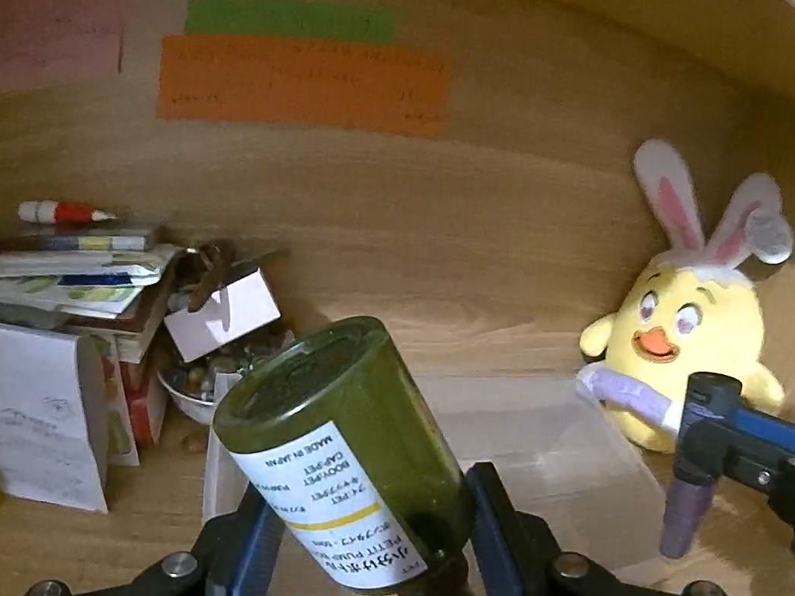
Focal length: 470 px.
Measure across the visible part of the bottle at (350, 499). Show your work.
Real size: about 3.7 cm
Edges: (291, 531), (447, 448)
Size in the image = sqrt((447 - 291)^2 + (531 - 448)^2) = 177 px
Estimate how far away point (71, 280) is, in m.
0.23
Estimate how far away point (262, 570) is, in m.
0.09
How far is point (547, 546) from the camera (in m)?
0.08
